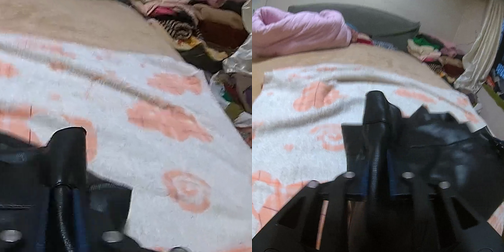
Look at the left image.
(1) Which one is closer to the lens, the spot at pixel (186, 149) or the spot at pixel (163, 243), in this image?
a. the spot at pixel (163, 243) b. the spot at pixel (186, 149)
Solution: a
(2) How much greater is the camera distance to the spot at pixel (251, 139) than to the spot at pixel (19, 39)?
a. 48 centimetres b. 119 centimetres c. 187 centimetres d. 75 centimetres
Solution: d
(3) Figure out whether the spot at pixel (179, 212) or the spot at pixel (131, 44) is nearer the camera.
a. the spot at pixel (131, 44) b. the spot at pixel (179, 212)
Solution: b
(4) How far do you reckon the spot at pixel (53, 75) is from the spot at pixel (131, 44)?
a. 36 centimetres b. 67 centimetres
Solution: a
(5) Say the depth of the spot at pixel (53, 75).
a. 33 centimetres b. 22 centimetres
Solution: a
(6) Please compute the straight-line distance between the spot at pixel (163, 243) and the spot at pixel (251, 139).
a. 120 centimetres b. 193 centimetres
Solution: a
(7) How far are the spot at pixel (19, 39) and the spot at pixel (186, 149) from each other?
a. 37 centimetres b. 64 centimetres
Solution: a
